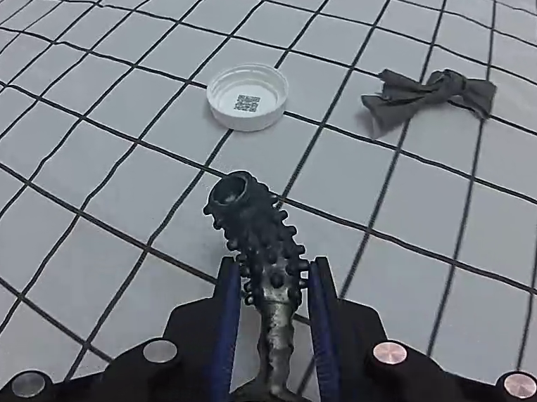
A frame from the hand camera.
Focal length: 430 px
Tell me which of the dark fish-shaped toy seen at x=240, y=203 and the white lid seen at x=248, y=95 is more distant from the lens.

white lid

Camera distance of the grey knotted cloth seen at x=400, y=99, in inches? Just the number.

8.1

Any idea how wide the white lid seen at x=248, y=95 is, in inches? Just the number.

1.6

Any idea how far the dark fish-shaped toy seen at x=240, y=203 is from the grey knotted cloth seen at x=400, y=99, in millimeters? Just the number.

113

